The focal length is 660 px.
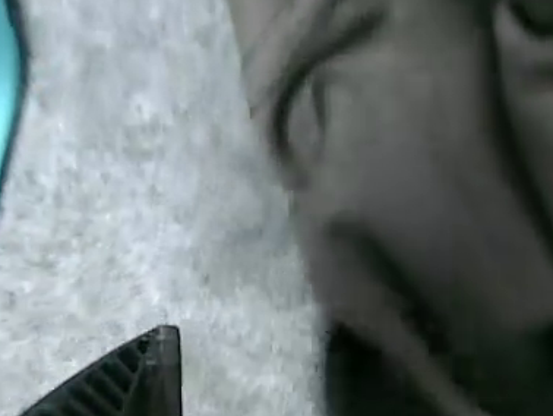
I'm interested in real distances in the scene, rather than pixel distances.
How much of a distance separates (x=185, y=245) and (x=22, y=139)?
1.53 inches

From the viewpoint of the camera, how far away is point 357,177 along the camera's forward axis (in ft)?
0.42

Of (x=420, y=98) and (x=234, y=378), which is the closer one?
(x=420, y=98)

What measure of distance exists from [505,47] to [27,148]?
9.0 centimetres

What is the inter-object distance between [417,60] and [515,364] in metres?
0.07

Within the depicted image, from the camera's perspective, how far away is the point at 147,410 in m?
0.11

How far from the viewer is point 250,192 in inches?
5.38

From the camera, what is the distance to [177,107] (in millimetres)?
128

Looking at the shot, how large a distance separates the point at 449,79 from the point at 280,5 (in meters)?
0.03

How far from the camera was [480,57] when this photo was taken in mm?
124

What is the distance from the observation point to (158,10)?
0.396 ft

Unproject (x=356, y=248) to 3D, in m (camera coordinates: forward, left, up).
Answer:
(0.133, -0.016, -0.008)

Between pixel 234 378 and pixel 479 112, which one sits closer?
pixel 479 112

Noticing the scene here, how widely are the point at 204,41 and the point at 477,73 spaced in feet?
0.16

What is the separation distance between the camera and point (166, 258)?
0.14 m

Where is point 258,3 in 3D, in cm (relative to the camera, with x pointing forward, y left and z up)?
(11.9, 0.3, 3.6)

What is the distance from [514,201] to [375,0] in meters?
0.05

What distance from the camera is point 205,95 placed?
0.13 m

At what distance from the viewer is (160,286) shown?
14.1 cm

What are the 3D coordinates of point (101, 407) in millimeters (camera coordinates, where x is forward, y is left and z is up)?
(102, 27, -31)

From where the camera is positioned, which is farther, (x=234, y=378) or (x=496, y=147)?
(x=234, y=378)
